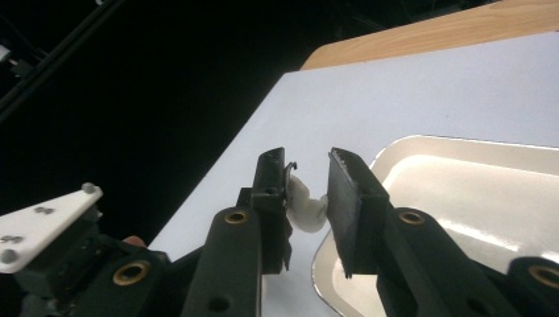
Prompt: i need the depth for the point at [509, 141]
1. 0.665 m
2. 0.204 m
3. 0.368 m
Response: 2

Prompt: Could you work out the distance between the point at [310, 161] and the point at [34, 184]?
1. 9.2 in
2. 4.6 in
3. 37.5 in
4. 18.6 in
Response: 3

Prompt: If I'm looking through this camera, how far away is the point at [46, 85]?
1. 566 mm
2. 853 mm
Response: 2

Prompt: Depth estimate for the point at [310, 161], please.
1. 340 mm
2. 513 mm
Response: 1

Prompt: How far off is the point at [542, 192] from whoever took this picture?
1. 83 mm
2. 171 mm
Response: 2

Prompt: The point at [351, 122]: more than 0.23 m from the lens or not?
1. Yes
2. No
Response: 1

